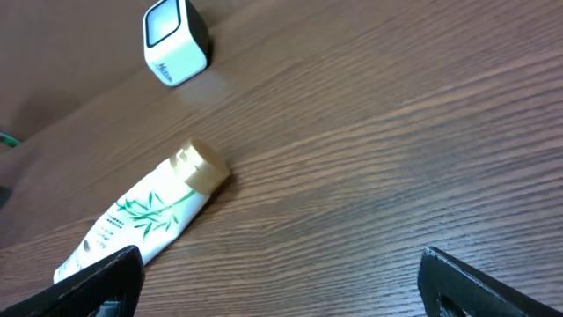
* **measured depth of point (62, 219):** 40 cm.
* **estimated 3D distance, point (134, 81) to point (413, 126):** 58 cm.
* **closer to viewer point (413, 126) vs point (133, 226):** Point (413, 126).
